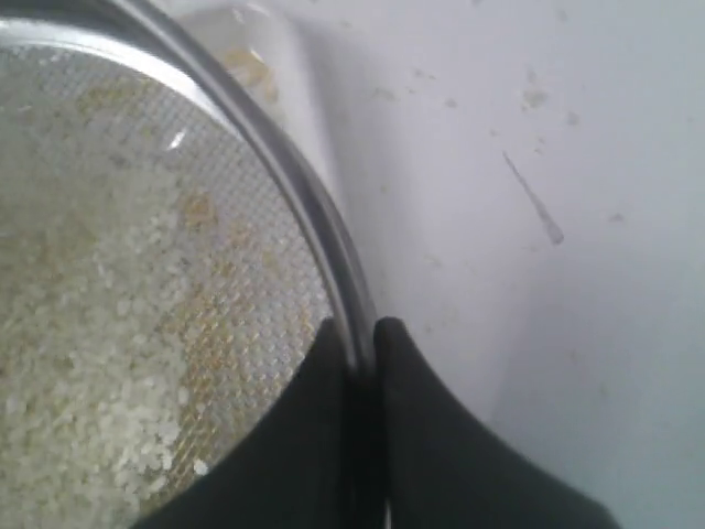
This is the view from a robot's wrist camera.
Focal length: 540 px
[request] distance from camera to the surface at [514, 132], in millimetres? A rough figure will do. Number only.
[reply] 193
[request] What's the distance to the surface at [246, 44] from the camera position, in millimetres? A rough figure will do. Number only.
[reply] 207
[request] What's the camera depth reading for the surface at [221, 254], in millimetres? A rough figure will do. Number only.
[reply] 147
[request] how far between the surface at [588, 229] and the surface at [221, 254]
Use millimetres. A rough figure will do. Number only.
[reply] 124
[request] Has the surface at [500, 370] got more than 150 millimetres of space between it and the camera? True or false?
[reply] true
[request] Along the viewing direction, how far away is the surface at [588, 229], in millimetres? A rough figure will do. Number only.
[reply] 188
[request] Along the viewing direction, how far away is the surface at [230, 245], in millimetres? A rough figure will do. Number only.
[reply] 147
